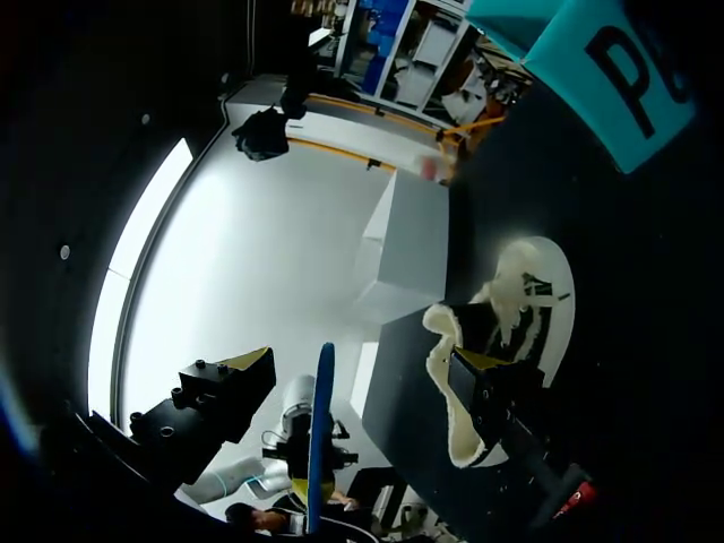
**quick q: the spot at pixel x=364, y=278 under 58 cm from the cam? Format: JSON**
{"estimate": false}

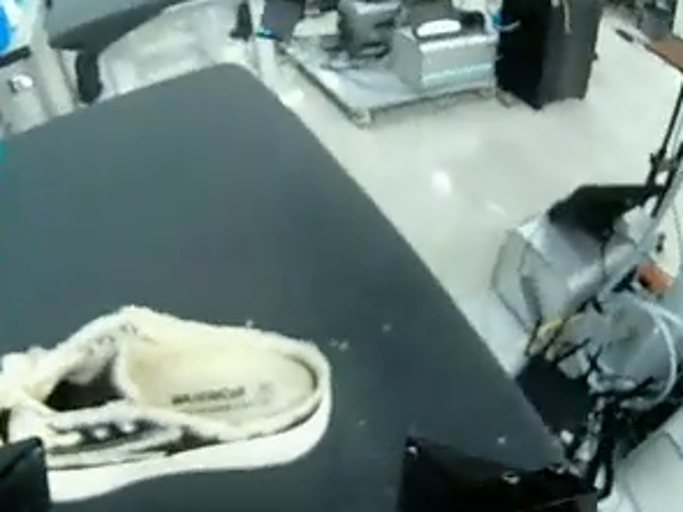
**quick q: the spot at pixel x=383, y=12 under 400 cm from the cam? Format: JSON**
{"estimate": true}

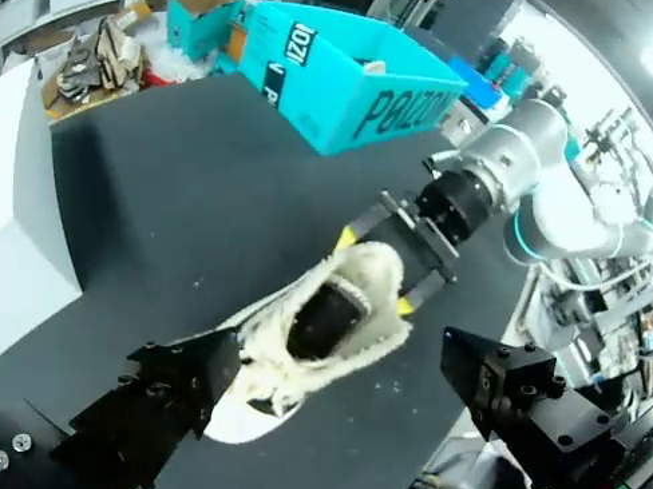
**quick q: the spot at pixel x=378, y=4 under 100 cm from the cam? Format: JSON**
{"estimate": false}

